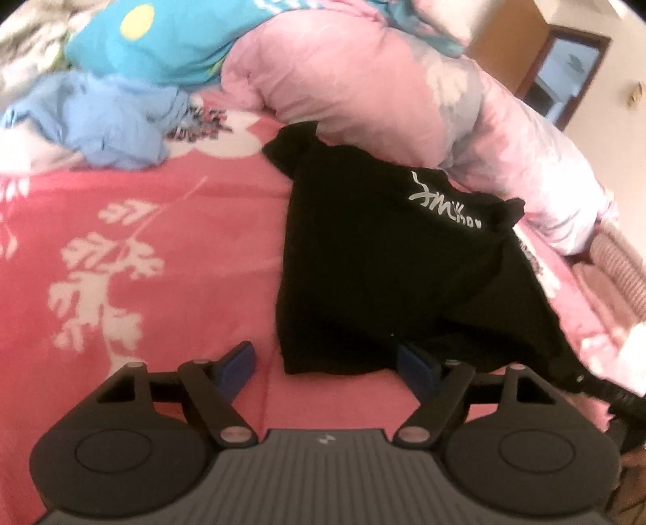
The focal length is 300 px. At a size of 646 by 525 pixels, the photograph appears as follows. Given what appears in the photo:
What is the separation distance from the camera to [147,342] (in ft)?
0.437

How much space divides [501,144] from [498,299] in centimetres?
35.1

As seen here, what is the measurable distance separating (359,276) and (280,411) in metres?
0.131

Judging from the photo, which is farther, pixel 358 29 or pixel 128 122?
pixel 358 29

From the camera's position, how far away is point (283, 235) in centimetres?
24.5

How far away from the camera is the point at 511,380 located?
75 mm

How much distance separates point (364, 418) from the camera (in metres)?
0.159

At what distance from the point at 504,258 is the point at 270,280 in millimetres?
392

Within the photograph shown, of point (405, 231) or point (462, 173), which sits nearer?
point (405, 231)

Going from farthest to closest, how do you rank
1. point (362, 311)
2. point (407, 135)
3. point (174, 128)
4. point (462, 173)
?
point (462, 173)
point (407, 135)
point (174, 128)
point (362, 311)

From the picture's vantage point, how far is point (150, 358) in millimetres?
129

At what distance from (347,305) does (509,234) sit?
1.391 ft

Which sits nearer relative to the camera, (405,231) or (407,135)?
(405,231)

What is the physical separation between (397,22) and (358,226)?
46.9 centimetres

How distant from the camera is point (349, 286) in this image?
228 mm

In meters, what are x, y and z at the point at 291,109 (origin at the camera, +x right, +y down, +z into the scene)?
(-0.050, -0.255, 0.406)

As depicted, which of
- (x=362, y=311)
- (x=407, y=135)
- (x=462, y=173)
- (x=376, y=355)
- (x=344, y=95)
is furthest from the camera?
(x=462, y=173)

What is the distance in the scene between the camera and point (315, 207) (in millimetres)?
285

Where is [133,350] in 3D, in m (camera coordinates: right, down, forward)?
(-0.096, 0.036, 0.126)

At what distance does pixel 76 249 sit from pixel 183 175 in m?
0.130

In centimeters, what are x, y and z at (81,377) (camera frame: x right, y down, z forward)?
(-11.5, 4.7, 10.3)

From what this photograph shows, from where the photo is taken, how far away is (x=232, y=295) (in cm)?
17.9

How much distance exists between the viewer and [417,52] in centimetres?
39.6
